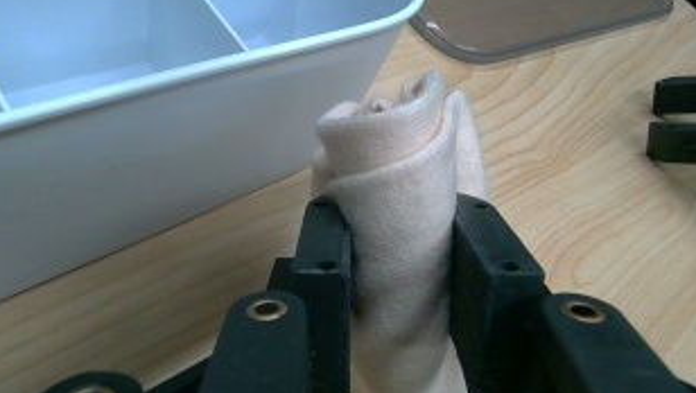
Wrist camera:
Would you say the point at (222,249) sits under 8.1 centimeters away from the camera? True or false?

False.

distance from the rolled cloth at (407,195) to the point at (184,12)?

Roughly 11.2 centimeters.

4 centimeters — is the rolled cloth at (407,195) closer than that to the camera? True or false?

False.

